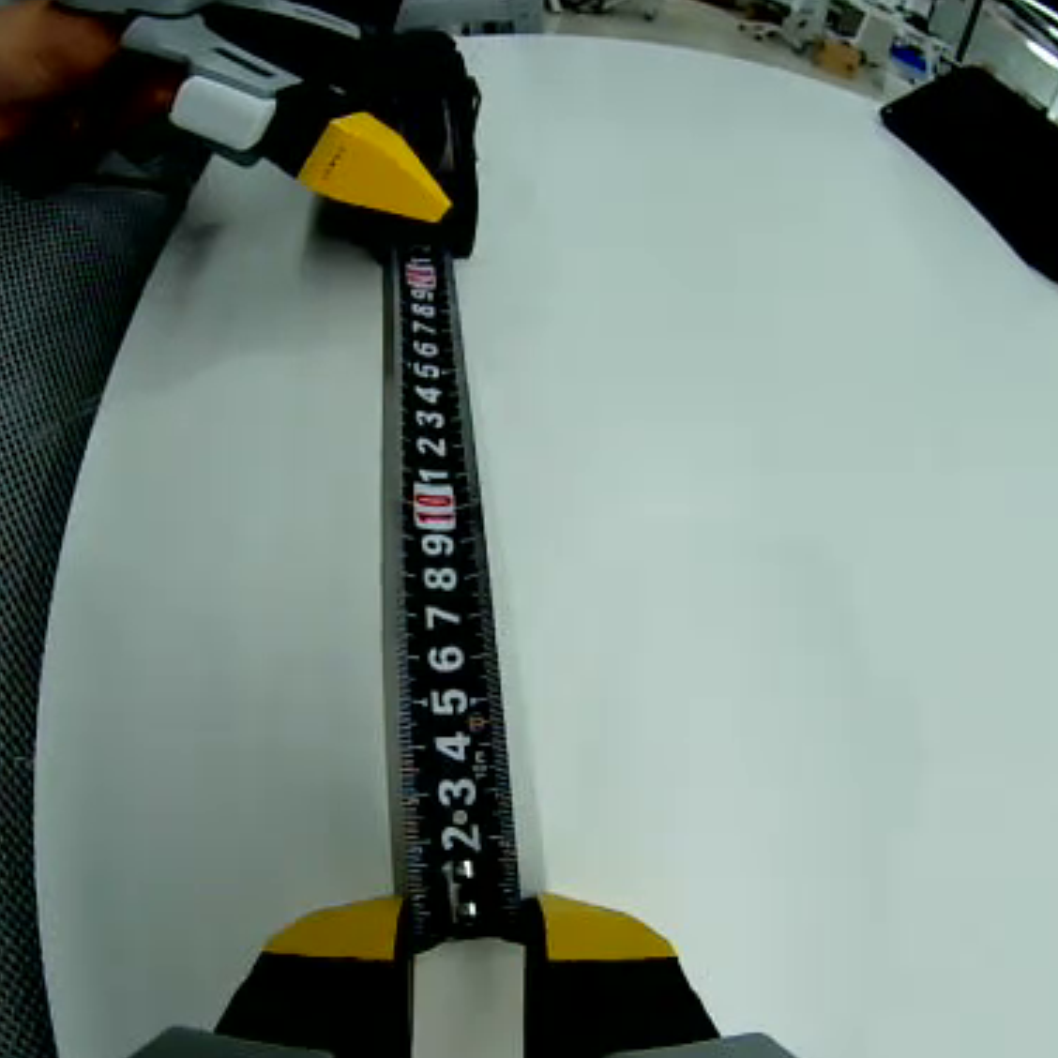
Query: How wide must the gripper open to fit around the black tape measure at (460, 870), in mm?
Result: Somewhere near 21 millimetres.
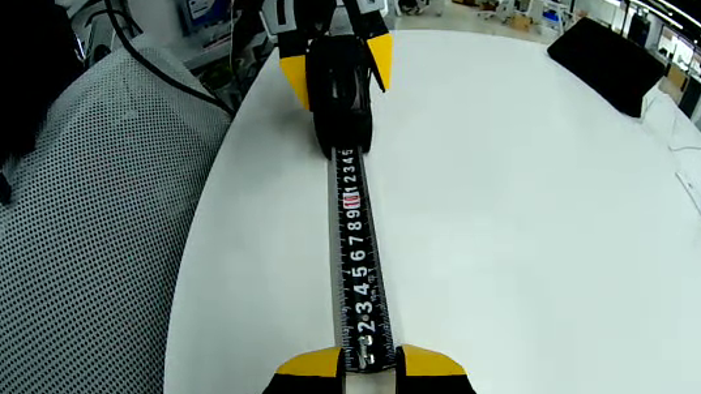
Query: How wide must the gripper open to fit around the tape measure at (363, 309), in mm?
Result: Somewhere near 23 millimetres.
